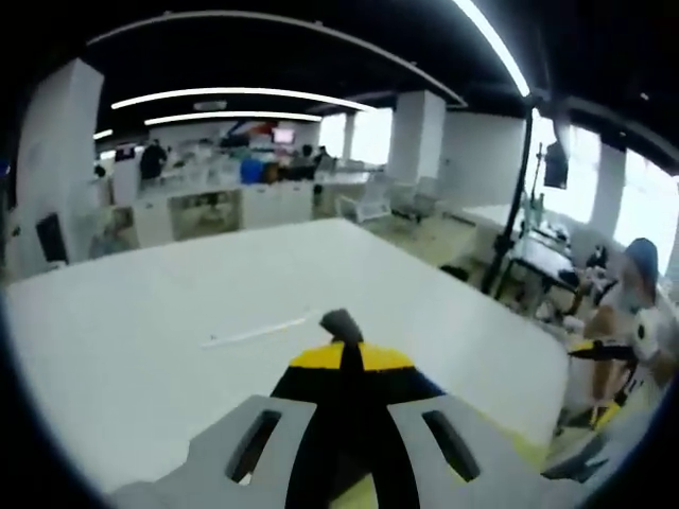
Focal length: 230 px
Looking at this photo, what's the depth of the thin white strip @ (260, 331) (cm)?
42.0
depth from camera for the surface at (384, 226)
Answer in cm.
351.6
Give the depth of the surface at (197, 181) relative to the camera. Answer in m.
1.741
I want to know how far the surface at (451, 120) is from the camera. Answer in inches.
158.3
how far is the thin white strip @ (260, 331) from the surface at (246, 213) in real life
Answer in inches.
76.6
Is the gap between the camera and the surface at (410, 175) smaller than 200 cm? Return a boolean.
False
